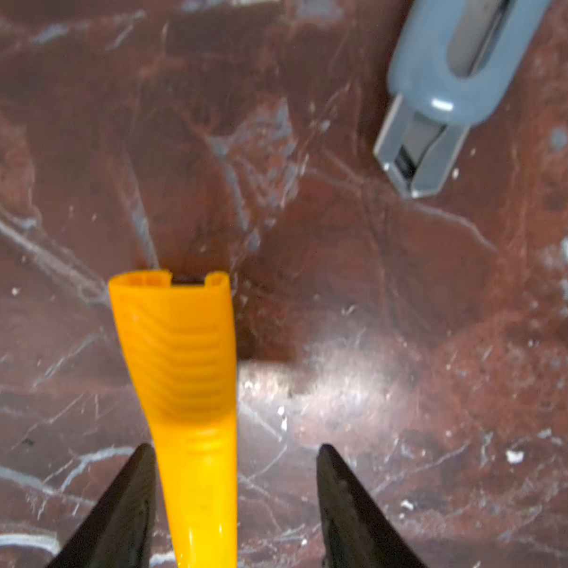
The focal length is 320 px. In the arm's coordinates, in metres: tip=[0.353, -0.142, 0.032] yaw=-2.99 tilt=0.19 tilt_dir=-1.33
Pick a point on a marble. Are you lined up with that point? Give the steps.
Marble: pixel (25, 148)
Where the gripper would land: (240, 415)
Gap right in the image ≈ -0.061 m
Gap up in the image ≈ 0.085 m
Image right, in the arm's axes = (cos(yaw), sin(yaw)) = (cos(-2.99), sin(-2.99)) = (-0.989, -0.151)
Image up, in the arm's axes = (-sin(yaw), cos(yaw)) = (0.151, -0.989)
Move = gap right × image right + gap up × image up = -0.061 × (-0.989, -0.151) + 0.085 × (0.151, -0.989) = (0.073, -0.075) m
Goal = tip + move = (0.353, -0.142) + (0.073, -0.075) = (0.426, -0.217) m
Length of the move = √(0.073² + (-0.075)²) = 0.105 m
Lined up (within 0.02 m)? 0.105 ≥ 0.02, so no
